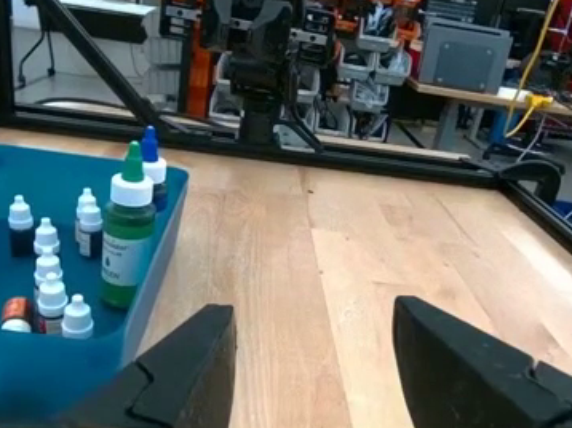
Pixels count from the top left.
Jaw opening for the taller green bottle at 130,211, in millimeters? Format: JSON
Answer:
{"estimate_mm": 33}
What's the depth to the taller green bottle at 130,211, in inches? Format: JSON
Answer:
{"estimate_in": 13.5}
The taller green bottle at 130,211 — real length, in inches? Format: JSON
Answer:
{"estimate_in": 4.6}
